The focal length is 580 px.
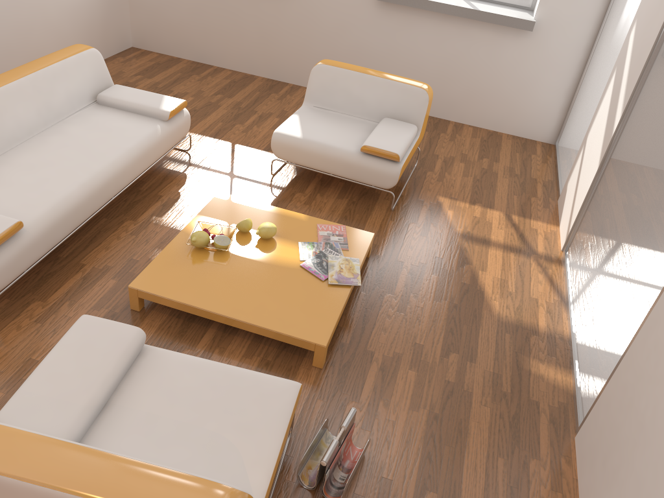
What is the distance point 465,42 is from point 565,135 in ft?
3.82

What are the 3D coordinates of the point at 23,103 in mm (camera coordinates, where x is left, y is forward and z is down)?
(1781, 3321, -841)

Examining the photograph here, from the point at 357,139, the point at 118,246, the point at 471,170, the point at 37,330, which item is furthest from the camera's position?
the point at 471,170

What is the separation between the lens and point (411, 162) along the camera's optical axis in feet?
15.0

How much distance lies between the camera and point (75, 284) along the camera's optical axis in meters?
2.94

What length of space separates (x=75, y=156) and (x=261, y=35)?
2772 millimetres

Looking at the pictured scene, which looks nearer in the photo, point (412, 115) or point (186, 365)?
point (186, 365)

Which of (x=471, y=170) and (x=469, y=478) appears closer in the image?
(x=469, y=478)

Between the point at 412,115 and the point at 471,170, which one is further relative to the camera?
the point at 471,170

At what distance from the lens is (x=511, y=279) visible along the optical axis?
346 centimetres

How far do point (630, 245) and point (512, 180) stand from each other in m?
2.02

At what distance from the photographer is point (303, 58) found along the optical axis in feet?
17.9

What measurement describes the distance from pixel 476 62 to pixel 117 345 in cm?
410

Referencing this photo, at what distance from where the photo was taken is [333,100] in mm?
4243

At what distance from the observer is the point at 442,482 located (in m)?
2.29

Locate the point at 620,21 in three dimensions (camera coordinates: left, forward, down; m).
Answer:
(-2.00, 3.99, -1.58)

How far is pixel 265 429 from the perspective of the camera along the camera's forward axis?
1.96 meters

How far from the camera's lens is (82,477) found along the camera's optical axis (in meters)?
1.42

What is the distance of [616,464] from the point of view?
204cm

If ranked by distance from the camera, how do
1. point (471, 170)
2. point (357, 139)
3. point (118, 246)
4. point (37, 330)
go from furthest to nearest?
point (471, 170)
point (357, 139)
point (118, 246)
point (37, 330)

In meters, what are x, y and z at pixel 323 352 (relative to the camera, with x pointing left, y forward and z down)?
(0.04, 2.62, 0.47)

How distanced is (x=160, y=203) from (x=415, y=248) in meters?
1.63

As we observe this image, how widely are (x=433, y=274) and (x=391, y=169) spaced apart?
774 millimetres
